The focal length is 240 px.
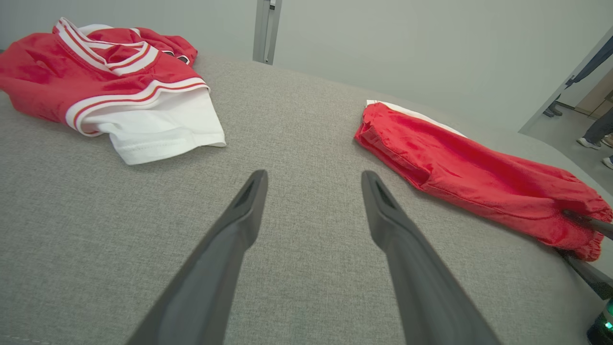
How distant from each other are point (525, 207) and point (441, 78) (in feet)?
1.981

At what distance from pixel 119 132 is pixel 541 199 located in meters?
0.413

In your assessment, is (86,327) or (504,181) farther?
(504,181)

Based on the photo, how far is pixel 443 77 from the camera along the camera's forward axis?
715mm

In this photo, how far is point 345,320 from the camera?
16.9 centimetres

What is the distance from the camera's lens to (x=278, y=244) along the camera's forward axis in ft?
0.614

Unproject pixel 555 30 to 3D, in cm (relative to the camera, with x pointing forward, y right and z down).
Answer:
(59.9, 69.6, -37.7)

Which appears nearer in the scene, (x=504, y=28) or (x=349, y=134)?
(x=349, y=134)

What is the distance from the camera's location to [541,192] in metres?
0.239

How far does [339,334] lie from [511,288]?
0.565 feet

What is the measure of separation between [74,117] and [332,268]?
9.79 inches

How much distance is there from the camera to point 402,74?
2.366 ft

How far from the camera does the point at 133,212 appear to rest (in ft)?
0.584

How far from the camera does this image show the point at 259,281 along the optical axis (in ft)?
0.559

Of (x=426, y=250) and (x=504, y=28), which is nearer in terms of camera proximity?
(x=426, y=250)

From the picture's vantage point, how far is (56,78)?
242mm

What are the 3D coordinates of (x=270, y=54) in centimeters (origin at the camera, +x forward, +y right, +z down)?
(71.2, -10.7, -34.2)

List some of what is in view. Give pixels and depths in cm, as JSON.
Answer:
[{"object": "shorts", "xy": [469, 177], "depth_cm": 26.3}]
